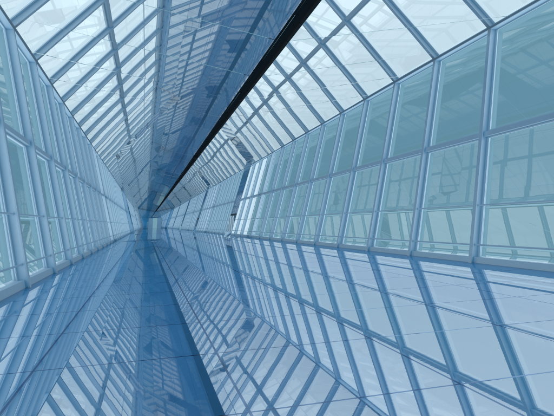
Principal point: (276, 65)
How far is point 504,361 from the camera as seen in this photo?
247 centimetres

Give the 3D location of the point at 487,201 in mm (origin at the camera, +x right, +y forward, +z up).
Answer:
(19247, 41944, -12501)

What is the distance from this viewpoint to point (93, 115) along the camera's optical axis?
1548 centimetres

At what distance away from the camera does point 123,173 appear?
32352mm

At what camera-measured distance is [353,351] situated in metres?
2.73

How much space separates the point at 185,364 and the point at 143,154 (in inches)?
815

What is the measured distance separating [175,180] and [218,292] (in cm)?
2744

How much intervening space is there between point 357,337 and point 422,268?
15.2ft

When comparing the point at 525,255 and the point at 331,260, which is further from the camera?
the point at 525,255

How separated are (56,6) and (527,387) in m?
7.80

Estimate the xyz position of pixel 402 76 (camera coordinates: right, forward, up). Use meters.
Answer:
(3.48, 12.68, -0.32)

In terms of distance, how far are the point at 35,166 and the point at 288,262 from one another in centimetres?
501

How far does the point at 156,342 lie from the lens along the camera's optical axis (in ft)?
10.0

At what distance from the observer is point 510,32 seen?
51.3m

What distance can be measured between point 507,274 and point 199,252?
345 inches

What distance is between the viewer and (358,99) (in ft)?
48.7

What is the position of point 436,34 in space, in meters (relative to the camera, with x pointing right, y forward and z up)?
(3.18, 9.15, 0.61)

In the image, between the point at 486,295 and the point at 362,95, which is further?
the point at 362,95

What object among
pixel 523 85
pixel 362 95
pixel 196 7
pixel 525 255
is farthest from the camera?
pixel 523 85

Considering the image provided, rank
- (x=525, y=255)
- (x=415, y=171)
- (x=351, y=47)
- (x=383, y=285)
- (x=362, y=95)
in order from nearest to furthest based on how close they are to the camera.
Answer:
(x=383, y=285)
(x=351, y=47)
(x=362, y=95)
(x=415, y=171)
(x=525, y=255)

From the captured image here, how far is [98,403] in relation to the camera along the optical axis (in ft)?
6.64

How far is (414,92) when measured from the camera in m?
43.8
